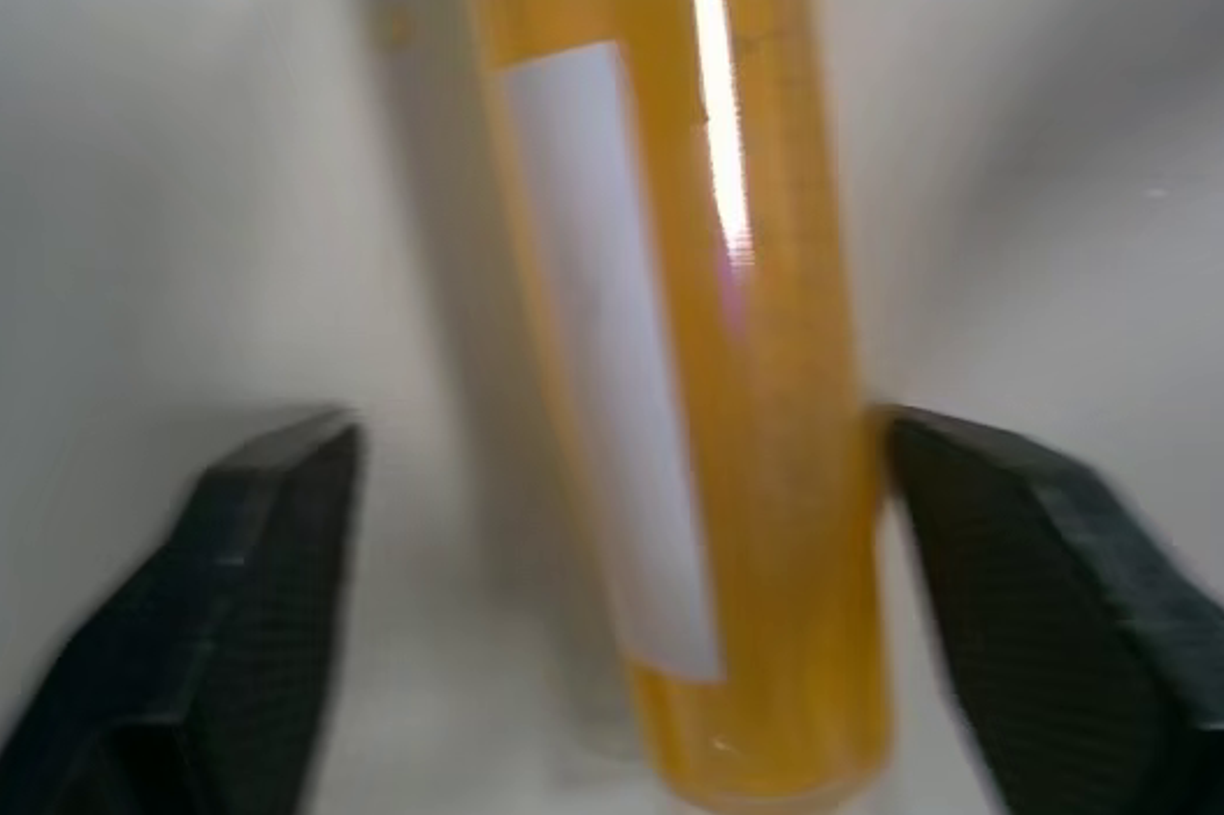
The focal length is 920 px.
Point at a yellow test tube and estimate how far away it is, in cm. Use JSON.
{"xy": [681, 337], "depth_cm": 8.2}
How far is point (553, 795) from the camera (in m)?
0.116
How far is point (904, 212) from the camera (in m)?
0.097
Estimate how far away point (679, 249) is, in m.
0.080
